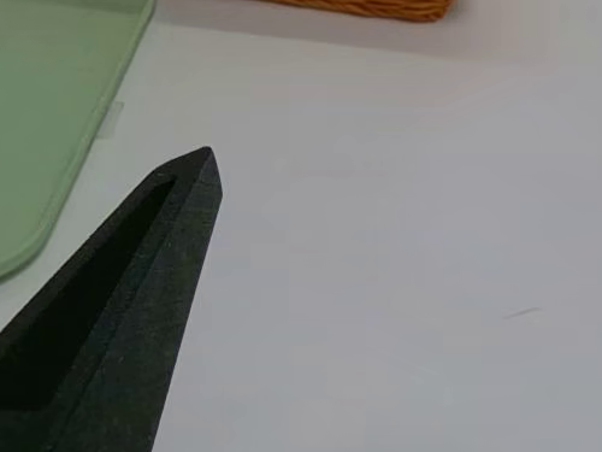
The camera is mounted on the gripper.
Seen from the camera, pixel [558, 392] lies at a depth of 11.5 inches.
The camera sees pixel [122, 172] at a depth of 14.7 inches.
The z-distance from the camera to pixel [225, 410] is 11.1 inches.
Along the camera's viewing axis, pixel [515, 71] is 18.4 inches out.
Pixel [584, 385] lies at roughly 11.6 inches from the camera.
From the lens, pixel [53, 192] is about 14.0 inches away.
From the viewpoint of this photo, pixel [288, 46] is 18.4 inches away.
